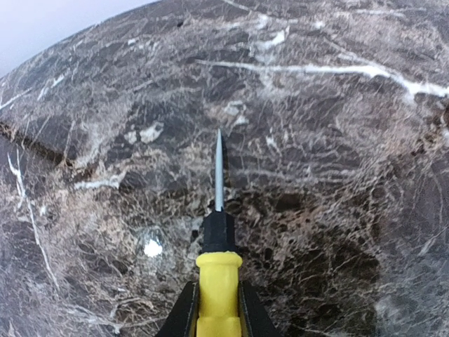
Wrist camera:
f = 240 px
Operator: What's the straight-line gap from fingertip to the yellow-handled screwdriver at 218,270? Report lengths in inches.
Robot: 0.7
